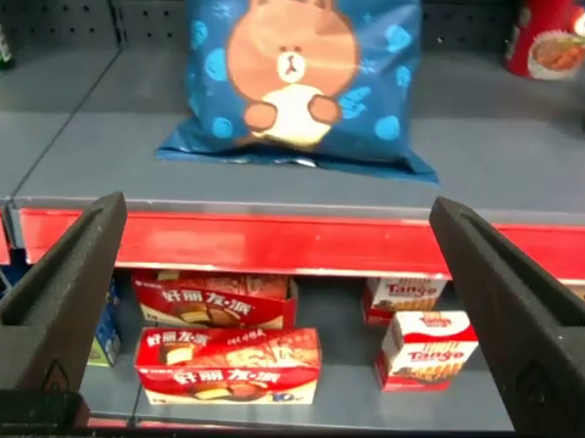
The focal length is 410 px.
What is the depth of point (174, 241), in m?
0.279
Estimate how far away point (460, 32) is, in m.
0.467
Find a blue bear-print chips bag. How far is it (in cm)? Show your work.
Position in the image: (301, 67)
Edges: (187, 71), (408, 89)
Size in the image = √((408 - 187)² + (89 - 71)²) = 222 px
Real size ≈ 15.9 cm
Depth = focal length × real size / size in the image = 410 × 15.9 / 222 = 29.4 cm
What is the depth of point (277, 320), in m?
0.609
